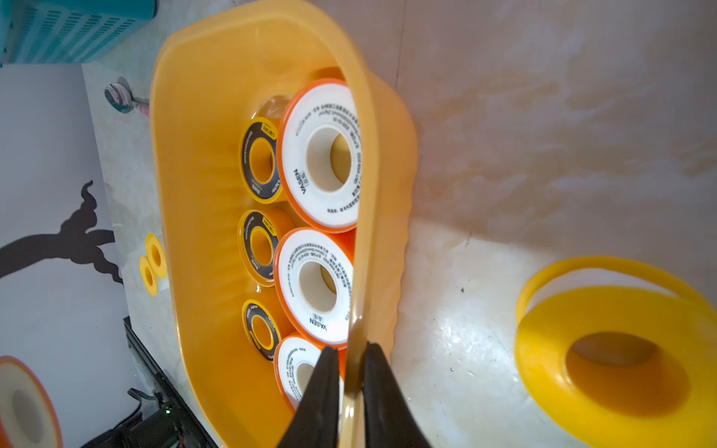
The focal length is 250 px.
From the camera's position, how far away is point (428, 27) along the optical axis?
11.6cm

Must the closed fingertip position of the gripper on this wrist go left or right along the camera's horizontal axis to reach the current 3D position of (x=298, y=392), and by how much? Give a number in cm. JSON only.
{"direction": "left", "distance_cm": 3.9}

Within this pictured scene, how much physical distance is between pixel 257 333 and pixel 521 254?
20.3cm

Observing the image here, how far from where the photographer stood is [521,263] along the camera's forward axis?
11.2 cm

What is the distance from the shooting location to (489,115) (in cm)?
10.9

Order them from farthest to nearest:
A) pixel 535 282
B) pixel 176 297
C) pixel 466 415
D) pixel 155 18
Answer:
pixel 155 18 > pixel 176 297 > pixel 466 415 > pixel 535 282

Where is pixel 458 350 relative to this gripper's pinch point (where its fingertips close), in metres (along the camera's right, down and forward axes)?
(0.057, 0.016, 0.040)

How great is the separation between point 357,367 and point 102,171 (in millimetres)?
654

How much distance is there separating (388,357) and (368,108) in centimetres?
13.4

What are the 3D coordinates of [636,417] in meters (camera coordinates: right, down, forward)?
(0.091, 0.060, 0.081)

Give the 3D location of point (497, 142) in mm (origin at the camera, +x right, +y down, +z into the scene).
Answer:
(63, -30, 108)

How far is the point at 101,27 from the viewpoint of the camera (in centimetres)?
26.0

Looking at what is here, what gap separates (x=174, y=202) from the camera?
0.584 feet

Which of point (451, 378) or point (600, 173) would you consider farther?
point (451, 378)

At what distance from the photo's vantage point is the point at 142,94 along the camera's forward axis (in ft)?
1.049

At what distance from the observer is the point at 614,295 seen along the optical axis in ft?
0.251

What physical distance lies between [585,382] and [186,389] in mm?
553

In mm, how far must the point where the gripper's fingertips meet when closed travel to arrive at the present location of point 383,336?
45

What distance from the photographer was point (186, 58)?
13.6 cm

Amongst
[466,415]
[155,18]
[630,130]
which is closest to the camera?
[630,130]

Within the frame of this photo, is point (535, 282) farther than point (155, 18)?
No

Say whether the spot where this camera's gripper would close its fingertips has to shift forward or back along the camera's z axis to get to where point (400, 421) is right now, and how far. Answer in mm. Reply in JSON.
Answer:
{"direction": "back", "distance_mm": 35}

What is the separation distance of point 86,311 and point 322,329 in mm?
738

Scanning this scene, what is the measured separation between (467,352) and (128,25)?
41.4 centimetres

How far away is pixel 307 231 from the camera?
0.150 m

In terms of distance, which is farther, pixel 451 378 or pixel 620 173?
pixel 451 378

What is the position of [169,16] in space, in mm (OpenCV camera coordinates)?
(-181, -187, 250)
